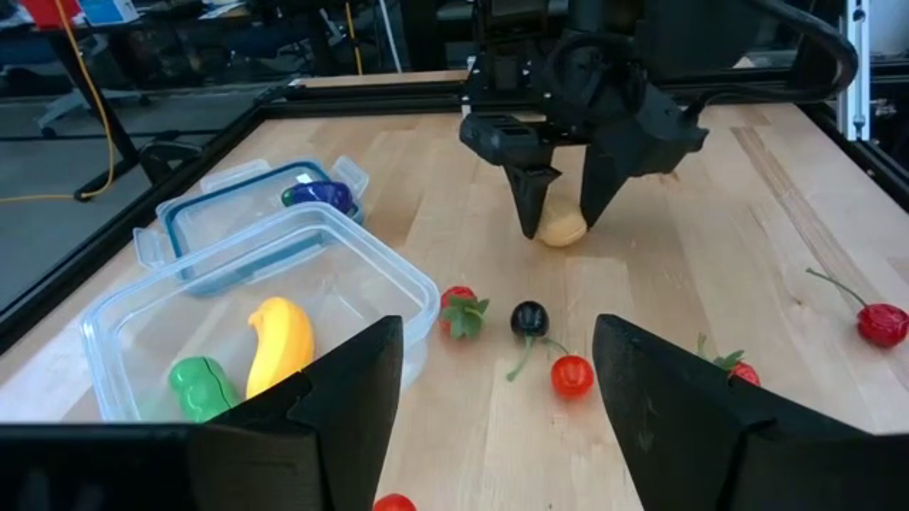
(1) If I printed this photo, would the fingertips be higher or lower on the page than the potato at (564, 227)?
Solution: lower
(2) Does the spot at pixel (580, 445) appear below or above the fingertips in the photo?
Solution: below
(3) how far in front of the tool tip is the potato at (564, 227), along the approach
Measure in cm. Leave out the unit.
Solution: 25.4
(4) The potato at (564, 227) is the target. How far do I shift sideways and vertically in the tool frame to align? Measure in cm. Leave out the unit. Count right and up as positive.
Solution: 7.2, -4.4
